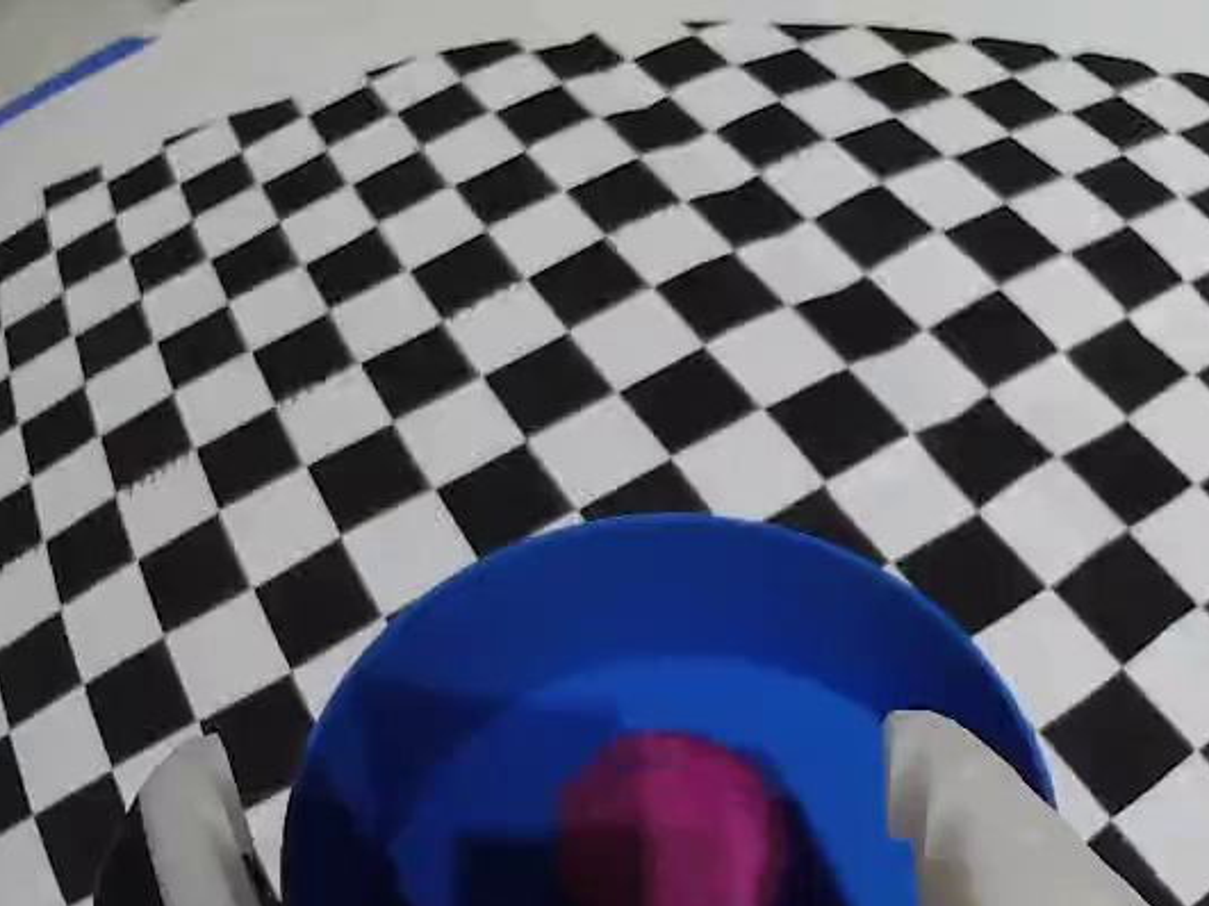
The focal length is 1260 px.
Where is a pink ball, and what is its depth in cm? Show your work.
Position in the image: (672, 852)
Edge pixels: (561, 841), (784, 841)
Size in pixels = 784 − 561 = 223 px
True size ≈ 3.5 cm
Depth = focal length × true size ÷ size in pixels = 1260 × 3.5 ÷ 223 = 19.8 cm
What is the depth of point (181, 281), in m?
0.27
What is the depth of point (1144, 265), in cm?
26.8
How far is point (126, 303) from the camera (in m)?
0.27
